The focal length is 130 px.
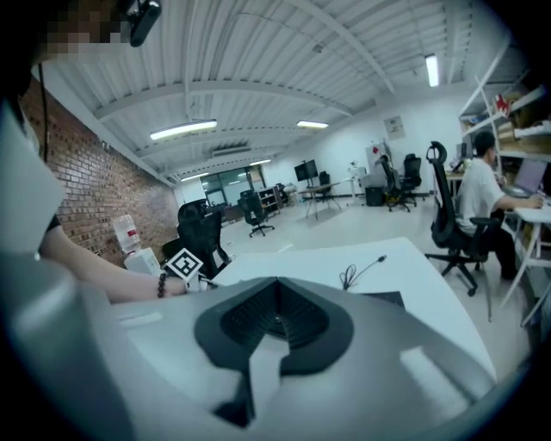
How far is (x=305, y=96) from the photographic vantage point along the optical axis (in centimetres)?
213.5

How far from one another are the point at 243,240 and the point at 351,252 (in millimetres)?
2790

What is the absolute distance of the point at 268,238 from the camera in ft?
9.09

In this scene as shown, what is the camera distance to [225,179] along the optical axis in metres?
4.32

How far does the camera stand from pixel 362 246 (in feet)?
1.42

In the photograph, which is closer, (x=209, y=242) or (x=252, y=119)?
(x=209, y=242)

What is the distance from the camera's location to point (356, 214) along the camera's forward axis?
2.61 m

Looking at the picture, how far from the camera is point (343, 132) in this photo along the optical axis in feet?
11.42

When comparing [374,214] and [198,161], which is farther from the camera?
[198,161]

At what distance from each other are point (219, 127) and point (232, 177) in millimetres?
1883

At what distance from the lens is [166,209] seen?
10.526 feet

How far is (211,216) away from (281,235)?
1.87 meters

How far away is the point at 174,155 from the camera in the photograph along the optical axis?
2939mm

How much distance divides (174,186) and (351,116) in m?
6.33

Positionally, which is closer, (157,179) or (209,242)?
(209,242)

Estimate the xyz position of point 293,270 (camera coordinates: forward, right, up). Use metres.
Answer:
(0.440, 0.056, -0.196)

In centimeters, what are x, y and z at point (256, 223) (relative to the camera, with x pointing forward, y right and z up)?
(294.2, -46.8, -17.4)

